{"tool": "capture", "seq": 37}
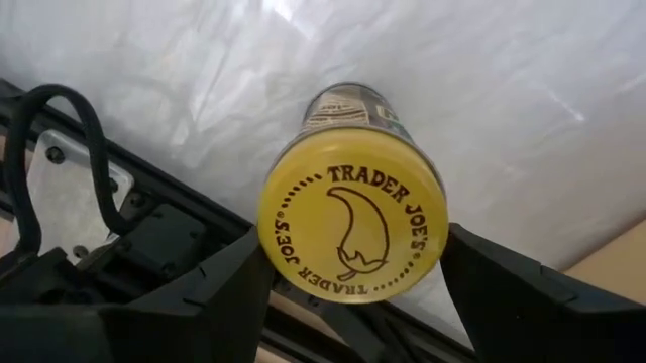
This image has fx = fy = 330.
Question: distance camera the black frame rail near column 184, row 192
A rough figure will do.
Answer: about 195 mm

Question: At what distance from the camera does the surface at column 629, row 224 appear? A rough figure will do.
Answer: about 194 mm

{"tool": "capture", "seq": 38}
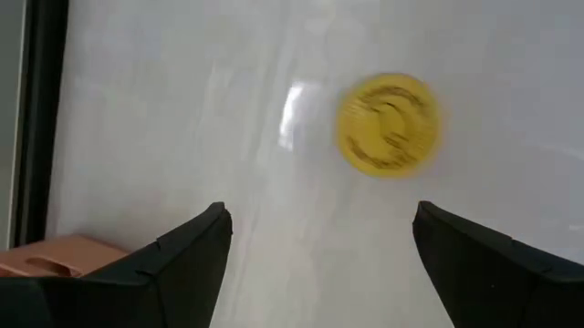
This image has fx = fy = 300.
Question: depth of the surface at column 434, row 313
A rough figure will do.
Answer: about 262 mm

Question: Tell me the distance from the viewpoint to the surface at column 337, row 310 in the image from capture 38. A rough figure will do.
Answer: about 276 mm

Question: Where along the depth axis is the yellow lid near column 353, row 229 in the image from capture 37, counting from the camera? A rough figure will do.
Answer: about 81 mm

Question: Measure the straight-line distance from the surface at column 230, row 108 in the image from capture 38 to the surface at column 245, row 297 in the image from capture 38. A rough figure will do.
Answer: about 182 mm

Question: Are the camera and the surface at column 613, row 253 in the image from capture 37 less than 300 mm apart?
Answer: yep

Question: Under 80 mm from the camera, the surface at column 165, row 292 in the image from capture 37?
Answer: yep

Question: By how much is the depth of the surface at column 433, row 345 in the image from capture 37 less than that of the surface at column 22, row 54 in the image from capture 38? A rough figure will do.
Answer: 34 mm

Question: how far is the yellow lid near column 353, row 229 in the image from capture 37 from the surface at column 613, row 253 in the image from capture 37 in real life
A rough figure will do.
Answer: about 193 mm

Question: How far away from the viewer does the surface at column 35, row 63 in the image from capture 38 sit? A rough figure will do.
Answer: about 262 mm

